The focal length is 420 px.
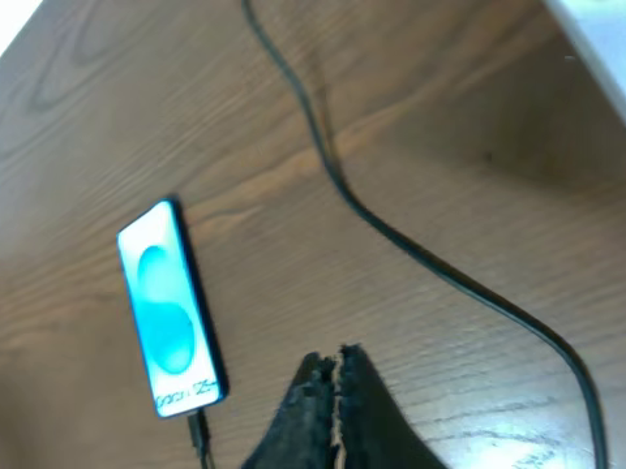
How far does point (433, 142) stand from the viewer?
23.1cm

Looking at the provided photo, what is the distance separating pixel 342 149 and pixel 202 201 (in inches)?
4.75

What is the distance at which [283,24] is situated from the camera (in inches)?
11.38

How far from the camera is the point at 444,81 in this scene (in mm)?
229

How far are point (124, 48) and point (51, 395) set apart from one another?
339 millimetres

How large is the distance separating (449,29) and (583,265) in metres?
0.141

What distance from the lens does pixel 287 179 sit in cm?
28.0

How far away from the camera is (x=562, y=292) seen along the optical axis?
19.4 centimetres

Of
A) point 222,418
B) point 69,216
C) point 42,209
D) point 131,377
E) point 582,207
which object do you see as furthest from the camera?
point 42,209

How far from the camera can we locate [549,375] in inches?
7.69

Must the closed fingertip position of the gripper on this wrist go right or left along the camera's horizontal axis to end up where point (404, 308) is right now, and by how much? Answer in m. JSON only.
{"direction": "right", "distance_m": 0.049}

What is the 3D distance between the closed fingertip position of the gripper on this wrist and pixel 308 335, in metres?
0.174

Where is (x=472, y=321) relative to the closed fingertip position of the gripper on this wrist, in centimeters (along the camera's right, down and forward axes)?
(8.0, 1.0, 12.0)

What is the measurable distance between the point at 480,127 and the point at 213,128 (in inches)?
7.58

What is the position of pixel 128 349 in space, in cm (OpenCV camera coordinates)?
(-15.5, 9.7, 35.8)

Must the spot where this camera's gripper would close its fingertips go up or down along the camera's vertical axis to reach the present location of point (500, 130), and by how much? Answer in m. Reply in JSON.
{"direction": "up", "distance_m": 0.087}

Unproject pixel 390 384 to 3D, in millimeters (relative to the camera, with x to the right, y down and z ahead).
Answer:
(44, 84, 236)

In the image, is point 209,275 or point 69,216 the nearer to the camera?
point 209,275

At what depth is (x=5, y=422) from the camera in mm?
461

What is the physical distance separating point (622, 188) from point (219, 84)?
0.263 metres

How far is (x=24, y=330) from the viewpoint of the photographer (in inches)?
17.71

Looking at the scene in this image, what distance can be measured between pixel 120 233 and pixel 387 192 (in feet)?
0.782

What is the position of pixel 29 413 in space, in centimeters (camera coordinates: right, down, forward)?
(-29.1, 18.4, 43.6)

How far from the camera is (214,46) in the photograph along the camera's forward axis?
32.3 cm

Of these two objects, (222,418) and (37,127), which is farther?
(37,127)

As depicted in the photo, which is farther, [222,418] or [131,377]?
[131,377]

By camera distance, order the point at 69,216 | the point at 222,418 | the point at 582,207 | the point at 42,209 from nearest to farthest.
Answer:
the point at 582,207, the point at 222,418, the point at 69,216, the point at 42,209
